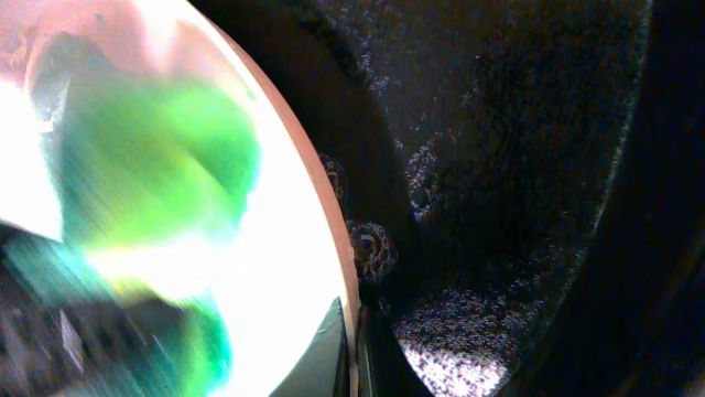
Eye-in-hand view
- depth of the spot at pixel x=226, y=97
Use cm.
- Maybe 9.5 centimeters.
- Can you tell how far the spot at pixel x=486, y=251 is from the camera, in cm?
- Its depth is about 8.0 centimeters.
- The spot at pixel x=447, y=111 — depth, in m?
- About 0.076 meters from the camera.
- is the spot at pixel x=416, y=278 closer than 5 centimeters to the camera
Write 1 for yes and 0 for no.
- 0
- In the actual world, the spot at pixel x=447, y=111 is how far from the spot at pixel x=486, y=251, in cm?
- roughly 3.2 centimeters
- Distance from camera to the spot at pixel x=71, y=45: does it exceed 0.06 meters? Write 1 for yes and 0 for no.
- 1
